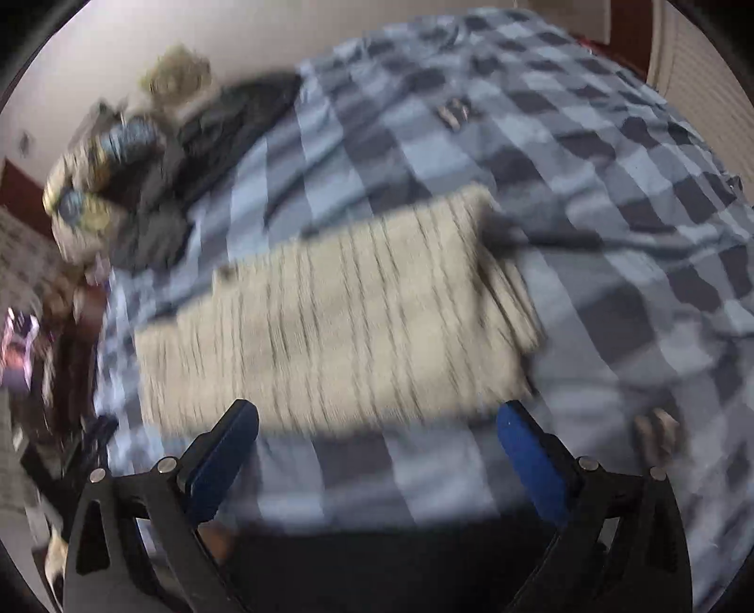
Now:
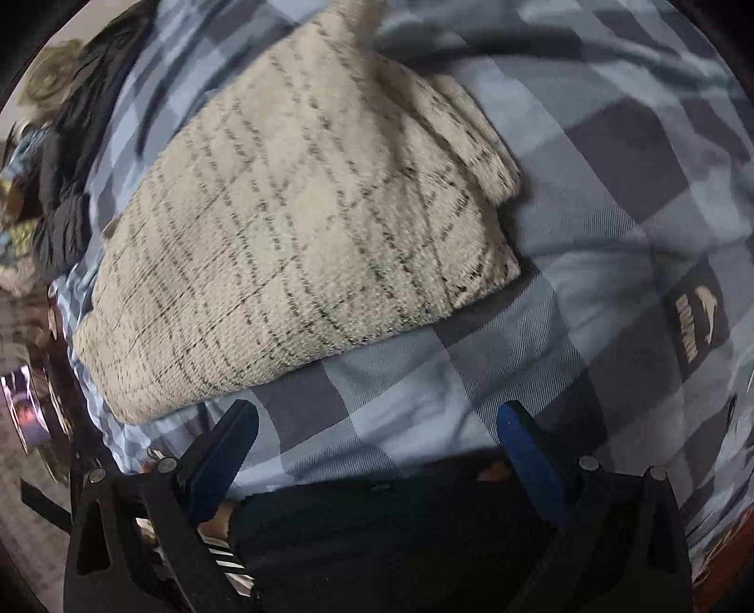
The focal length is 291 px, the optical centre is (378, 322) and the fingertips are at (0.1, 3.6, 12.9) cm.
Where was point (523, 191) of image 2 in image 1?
[541, 347]
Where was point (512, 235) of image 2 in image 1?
[529, 372]
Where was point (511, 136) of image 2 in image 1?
[541, 309]
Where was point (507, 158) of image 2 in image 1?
[536, 324]
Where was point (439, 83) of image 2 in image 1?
[506, 267]
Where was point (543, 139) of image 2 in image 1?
[561, 315]
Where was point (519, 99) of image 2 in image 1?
[551, 284]
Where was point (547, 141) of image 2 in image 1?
[564, 317]
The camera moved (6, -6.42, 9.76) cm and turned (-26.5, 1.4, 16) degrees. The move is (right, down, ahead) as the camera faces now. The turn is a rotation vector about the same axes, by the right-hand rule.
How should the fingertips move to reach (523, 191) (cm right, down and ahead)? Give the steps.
Match in image 1: (541, 347)
Lens distortion: too large to triangulate
Depth by eye ≈ 16.6 cm
Right of the camera ≈ 9.9 cm
Down from the camera ≈ -9.0 cm
From the fingertips = (right, down, depth) - fingertips = (9.9, -9.0, 16.6) - (0.1, 3.6, 12.9) = (9.8, -12.6, 3.7) cm
Is that point where the fingertips would close? no
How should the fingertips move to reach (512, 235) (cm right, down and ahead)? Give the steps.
Match in image 1: (529, 372)
Lens distortion: too large to triangulate
Depth by eye ≈ 17.4 cm
Right of the camera ≈ 9.0 cm
Down from the camera ≈ -5.9 cm
From the fingertips = (right, down, depth) - fingertips = (9.0, -5.9, 17.4) - (0.1, 3.6, 12.9) = (8.9, -9.5, 4.5) cm
Is that point where the fingertips would close? no
